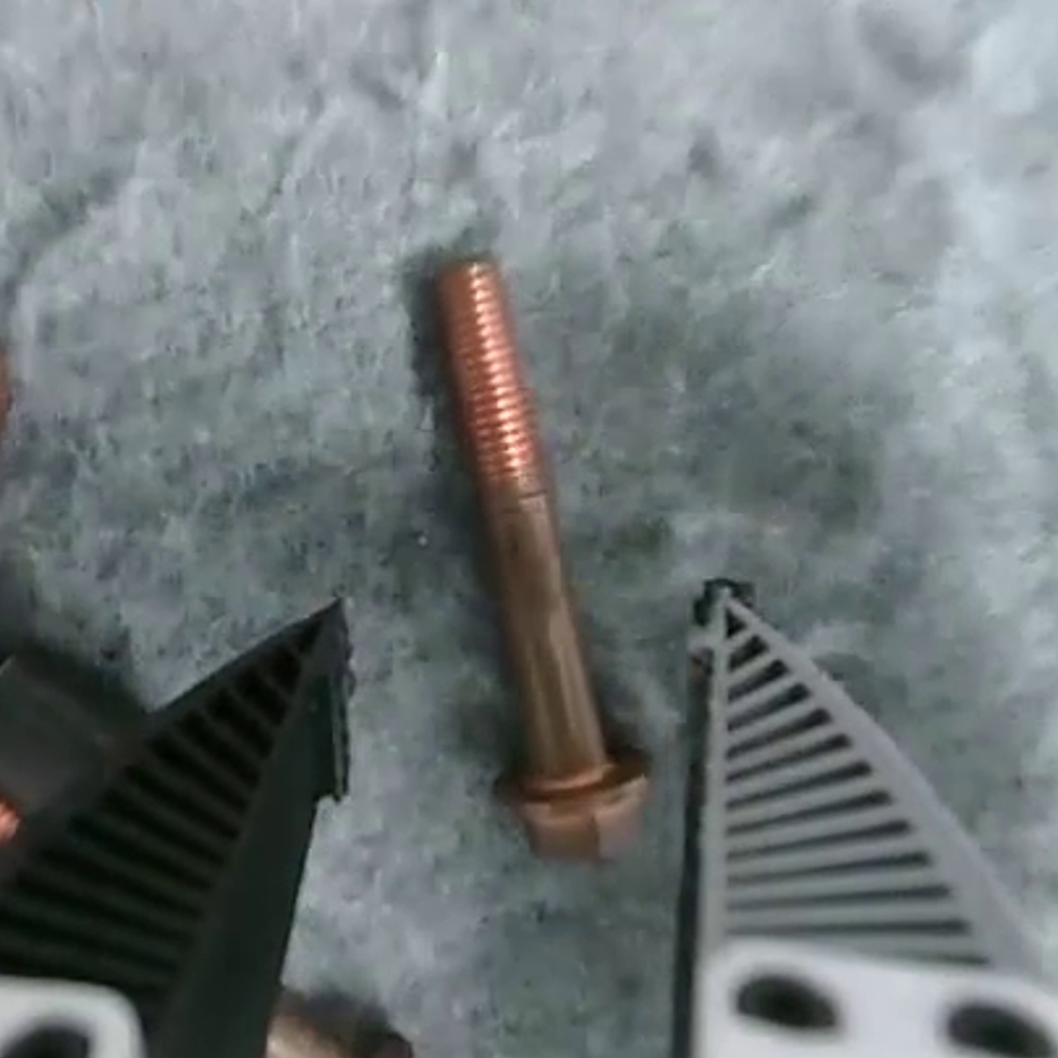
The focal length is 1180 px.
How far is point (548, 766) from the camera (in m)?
0.144
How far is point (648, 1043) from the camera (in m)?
0.157
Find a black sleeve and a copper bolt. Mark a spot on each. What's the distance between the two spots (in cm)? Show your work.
Black sleeve: at (27, 737), depth ≈ 13.7 cm
Copper bolt: at (530, 566), depth ≈ 14.5 cm
Offset in the image plane ≈ 6.2 cm
Depth offset = 14.5 - 13.7 = 0.8 cm
Straight-line distance = sqrt(offset in the image plane^2 + depth offset^2) = sqrt(6.2^2 + 0.8^2) = 6.3 cm
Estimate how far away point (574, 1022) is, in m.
0.157
